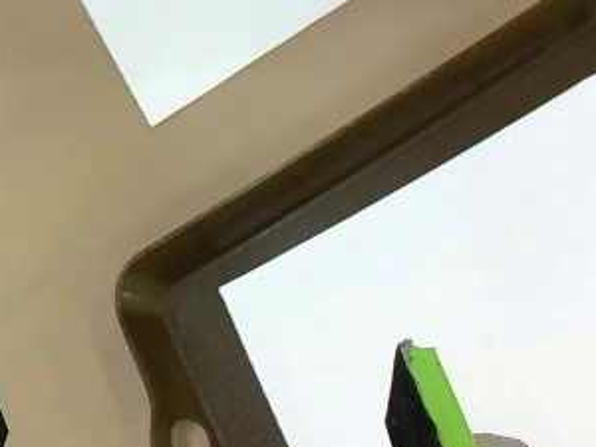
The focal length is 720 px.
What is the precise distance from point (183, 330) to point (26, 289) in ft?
0.42

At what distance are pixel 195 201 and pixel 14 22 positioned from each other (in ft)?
0.85

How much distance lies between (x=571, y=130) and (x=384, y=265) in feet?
0.46

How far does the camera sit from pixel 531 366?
37.3 centimetres

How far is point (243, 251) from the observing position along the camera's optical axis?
43.6 cm

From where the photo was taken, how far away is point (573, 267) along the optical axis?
1.267 feet

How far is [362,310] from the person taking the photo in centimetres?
40.7

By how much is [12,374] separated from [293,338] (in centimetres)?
19.5

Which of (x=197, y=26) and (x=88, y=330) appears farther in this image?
(x=197, y=26)

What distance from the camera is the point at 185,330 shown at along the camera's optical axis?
1.402 ft

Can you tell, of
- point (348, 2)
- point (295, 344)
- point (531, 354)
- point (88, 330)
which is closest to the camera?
point (531, 354)

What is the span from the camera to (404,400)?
126mm

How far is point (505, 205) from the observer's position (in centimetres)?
40.8

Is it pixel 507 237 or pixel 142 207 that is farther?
pixel 142 207

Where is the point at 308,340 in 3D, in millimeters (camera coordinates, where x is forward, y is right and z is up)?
(408, 7, -67)

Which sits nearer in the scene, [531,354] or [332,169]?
[531,354]

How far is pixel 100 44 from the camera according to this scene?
1.755 feet

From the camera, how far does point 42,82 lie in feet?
1.76

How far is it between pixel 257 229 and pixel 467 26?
19.5 centimetres

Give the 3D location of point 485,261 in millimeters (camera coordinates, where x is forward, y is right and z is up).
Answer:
(400, 107, -23)

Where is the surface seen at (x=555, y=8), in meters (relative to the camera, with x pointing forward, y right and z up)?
(0.422, 0.167, 0.130)

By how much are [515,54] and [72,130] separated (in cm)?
31.8

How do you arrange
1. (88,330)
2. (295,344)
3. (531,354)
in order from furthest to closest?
1. (88,330)
2. (295,344)
3. (531,354)
